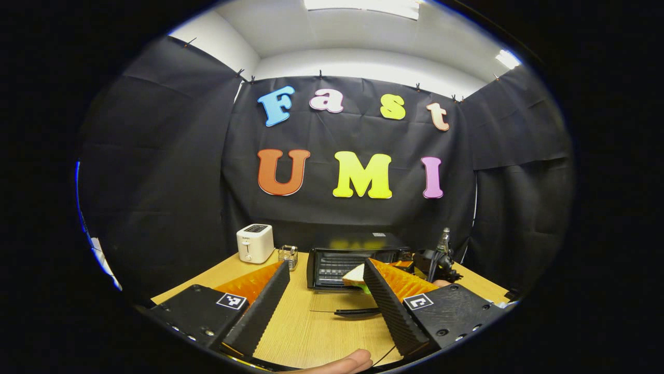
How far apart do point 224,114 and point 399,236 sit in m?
1.421

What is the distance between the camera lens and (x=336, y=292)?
1.534ft

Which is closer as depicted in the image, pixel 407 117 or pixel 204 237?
pixel 204 237

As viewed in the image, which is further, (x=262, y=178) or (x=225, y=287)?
(x=262, y=178)

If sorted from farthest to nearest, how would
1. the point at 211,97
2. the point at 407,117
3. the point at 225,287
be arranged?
the point at 407,117, the point at 211,97, the point at 225,287

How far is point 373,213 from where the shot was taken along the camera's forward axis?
919mm

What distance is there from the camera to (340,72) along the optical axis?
1.023 meters

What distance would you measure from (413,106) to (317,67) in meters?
0.866

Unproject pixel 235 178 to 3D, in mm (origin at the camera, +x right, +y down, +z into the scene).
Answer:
(-579, -88, 893)

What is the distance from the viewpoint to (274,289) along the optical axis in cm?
9.8

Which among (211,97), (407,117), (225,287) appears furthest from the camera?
(407,117)

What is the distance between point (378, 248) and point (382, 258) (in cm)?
4.2

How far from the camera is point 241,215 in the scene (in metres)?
0.912

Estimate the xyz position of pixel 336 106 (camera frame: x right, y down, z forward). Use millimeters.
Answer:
(43, -655, 993)

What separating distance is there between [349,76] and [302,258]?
57.92 inches

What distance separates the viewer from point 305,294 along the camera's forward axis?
0.447 metres

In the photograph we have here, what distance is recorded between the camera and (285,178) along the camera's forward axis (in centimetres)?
93.1

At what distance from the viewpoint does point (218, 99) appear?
2.381 feet

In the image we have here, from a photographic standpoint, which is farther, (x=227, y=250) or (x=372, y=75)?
(x=372, y=75)

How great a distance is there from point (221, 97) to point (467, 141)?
5.773ft

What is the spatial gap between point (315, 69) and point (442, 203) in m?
1.509

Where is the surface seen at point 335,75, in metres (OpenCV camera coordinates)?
(0.042, -1.045, 1.018)

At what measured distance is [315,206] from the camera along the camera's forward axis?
917 mm
